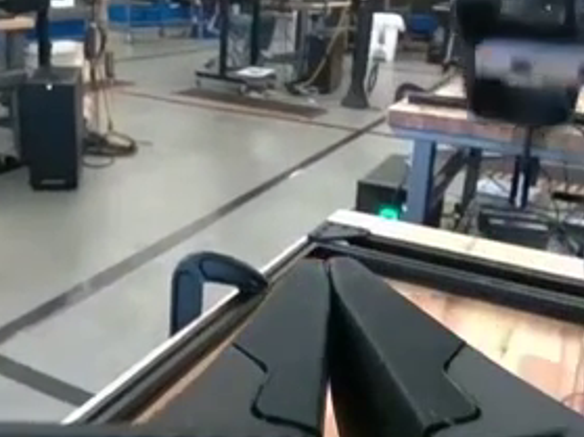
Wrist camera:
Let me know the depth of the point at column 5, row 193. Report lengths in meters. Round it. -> 3.57 m
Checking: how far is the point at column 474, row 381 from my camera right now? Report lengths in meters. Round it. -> 0.07 m
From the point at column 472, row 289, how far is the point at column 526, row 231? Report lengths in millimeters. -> 1869 mm
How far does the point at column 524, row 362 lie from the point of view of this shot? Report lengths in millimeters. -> 632 mm
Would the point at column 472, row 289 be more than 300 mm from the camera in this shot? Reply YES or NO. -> YES
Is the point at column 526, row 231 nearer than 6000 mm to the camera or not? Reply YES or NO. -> YES
